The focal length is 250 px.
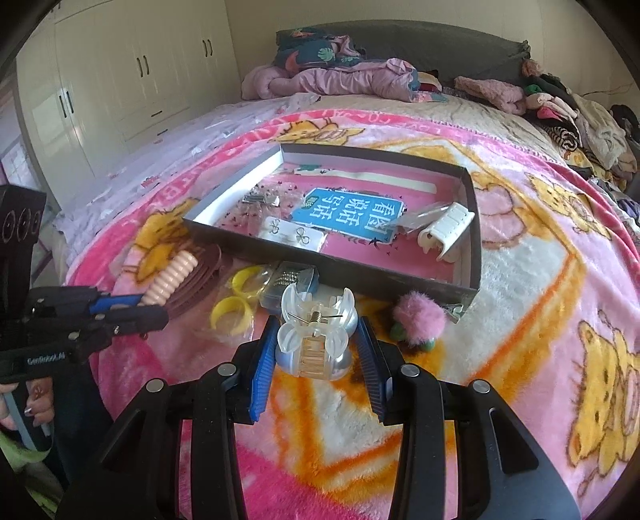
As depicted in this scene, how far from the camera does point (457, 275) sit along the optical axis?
0.20 metres

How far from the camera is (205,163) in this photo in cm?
46.4

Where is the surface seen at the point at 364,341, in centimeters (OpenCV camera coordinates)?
(1.9, 3.2, 9.6)

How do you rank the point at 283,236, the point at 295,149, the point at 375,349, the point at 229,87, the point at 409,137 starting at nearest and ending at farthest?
1. the point at 375,349
2. the point at 283,236
3. the point at 295,149
4. the point at 409,137
5. the point at 229,87

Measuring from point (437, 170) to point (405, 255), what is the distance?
0.17 m

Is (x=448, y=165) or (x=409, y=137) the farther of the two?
(x=409, y=137)

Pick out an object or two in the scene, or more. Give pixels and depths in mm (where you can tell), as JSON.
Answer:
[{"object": "blue card", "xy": [352, 212], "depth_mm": 276}, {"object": "pink pompom", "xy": [420, 318], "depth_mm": 151}, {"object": "clear bag", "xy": [236, 308]}, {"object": "shallow grey box", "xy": [332, 267], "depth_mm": 190}, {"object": "small clear case", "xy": [289, 279]}, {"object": "earring card", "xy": [292, 236], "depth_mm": 234}]

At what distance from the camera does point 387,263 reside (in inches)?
8.75

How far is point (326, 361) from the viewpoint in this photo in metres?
0.09

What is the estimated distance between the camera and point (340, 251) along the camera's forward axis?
23.9cm

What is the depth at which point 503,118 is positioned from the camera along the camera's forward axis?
0.78 m

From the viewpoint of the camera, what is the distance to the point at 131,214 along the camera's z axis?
15.10 inches

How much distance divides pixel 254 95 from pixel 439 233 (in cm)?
167.7

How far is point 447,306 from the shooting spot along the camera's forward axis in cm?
16.1

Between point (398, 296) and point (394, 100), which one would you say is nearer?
point (398, 296)

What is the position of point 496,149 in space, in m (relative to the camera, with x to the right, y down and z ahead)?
(0.438, -0.277, 0.435)

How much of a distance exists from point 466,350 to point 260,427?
6.28 inches

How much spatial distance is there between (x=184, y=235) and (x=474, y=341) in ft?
1.11
